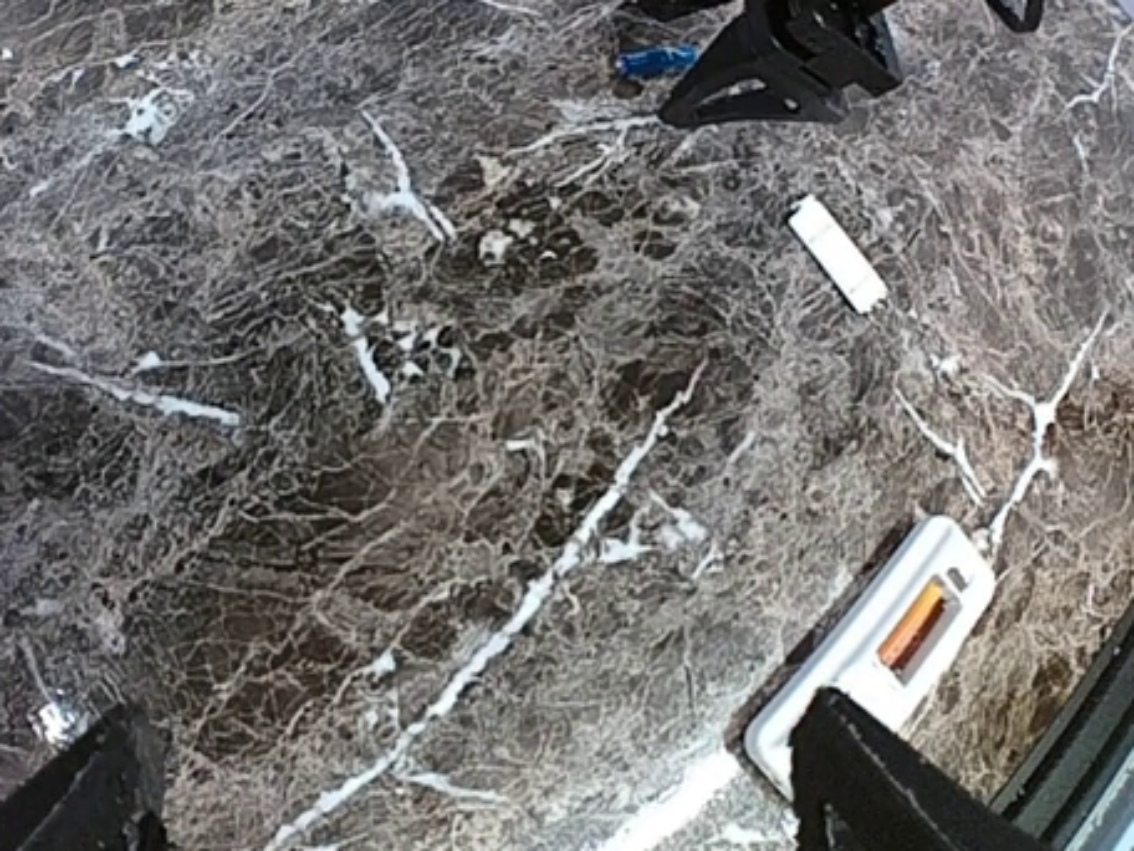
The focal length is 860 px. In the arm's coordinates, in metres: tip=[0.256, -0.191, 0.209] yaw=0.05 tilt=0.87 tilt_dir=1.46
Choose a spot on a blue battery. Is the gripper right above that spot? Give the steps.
Blue battery: pixel (645, 70)
Where the gripper would land: (373, 702)
Error right in the picture ≈ 0.121 m
Error up in the picture ≈ 0.275 m
Picture right, in the arm's axes = (cos(yaw), sin(yaw)) = (cos(0.05), sin(0.05)) = (0.999, 0.050)
Picture up, in the arm's axes = (-sin(yaw), cos(yaw)) = (-0.050, 0.999)
Move = error right · picture right + error up · picture up = 0.121 · (0.999, 0.050) + 0.275 · (-0.050, 0.999) = (0.107, 0.281) m
Target = tip + move = (0.256, -0.191) + (0.107, 0.281) = (0.363, 0.090) m
Distance to move = √(0.107² + 0.281²) = 0.301 m
Lined up (within 0.02 m)? 0.301 ≥ 0.02, so no
